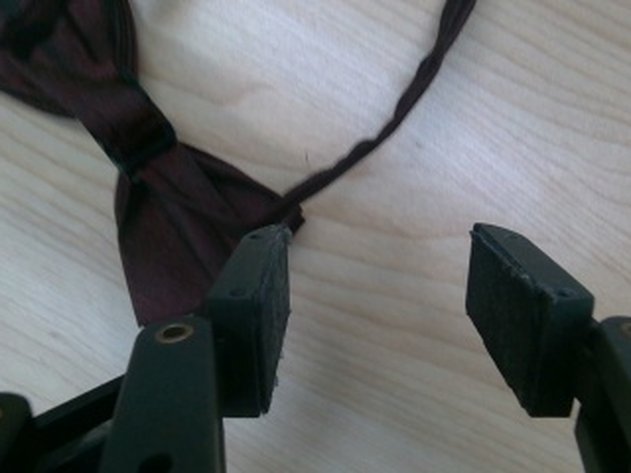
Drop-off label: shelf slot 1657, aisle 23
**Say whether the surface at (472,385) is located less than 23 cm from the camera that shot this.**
yes

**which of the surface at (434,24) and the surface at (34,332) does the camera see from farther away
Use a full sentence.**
Of the surface at (434,24) and the surface at (34,332), the more distant from the viewpoint is the surface at (34,332).

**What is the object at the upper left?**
A dark maroon bow tie

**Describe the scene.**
A dark maroon bow tie with a thin, twisted strap lies on a pale wood-grain surface. Two black gripper jaws reach in from the bottom corners, with open space between them.

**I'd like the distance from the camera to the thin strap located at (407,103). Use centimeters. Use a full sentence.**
The z-distance from the camera to the thin strap located at (407,103) is 14 cm.

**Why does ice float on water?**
Ice floats because it is less dense than liquid water.

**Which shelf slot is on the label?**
Slot 1657

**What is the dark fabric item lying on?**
It is lying on a light wood-grain surface.

